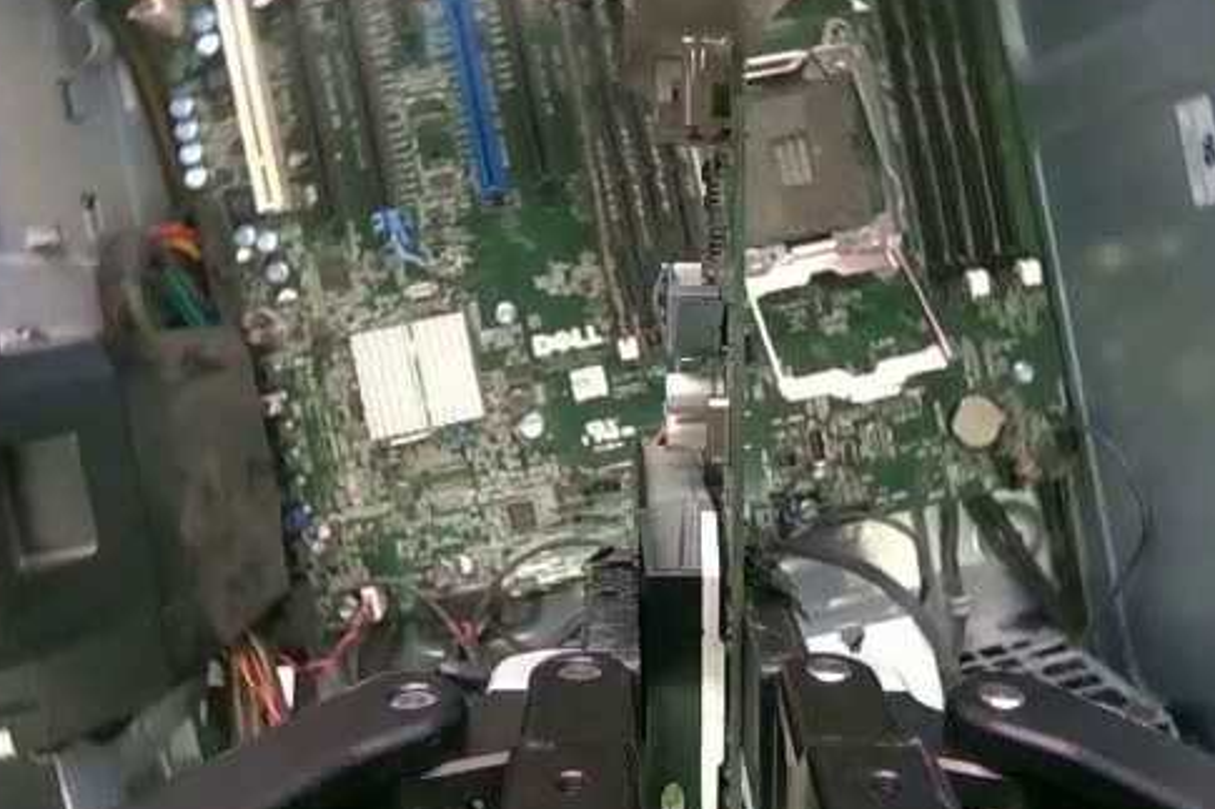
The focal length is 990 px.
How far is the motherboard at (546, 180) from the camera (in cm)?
37.8
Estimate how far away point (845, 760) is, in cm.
8.7
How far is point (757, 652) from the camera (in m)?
0.122
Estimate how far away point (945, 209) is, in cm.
38.4
